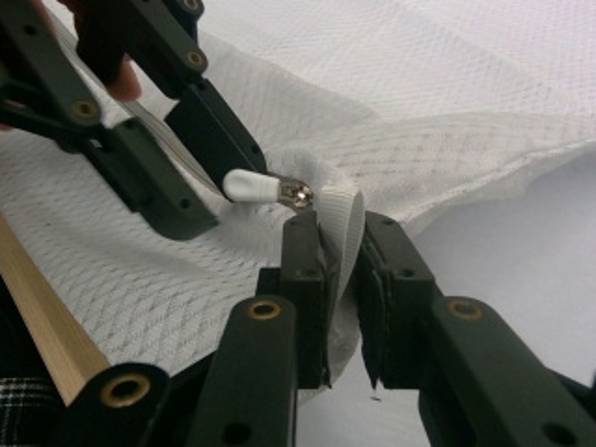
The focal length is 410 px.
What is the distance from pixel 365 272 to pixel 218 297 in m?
0.094

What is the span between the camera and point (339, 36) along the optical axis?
0.293 metres

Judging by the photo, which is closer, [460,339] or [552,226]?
[460,339]

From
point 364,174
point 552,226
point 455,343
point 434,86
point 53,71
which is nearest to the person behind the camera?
point 455,343

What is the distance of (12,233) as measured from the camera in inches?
8.42

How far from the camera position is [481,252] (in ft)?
0.639

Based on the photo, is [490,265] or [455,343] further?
[490,265]

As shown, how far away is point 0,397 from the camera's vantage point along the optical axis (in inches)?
8.66

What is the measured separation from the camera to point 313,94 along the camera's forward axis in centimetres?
23.8

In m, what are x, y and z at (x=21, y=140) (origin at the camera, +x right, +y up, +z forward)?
(-0.164, 0.049, 0.241)

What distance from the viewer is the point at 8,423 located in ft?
0.707

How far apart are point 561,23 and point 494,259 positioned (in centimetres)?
22.4

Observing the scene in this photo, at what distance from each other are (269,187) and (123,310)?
3.19 inches

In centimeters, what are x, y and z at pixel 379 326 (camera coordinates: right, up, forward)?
(1.5, -2.0, 7.7)

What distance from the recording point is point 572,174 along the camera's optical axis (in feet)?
0.721

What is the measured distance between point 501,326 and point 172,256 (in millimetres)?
154

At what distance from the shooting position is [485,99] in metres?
0.253

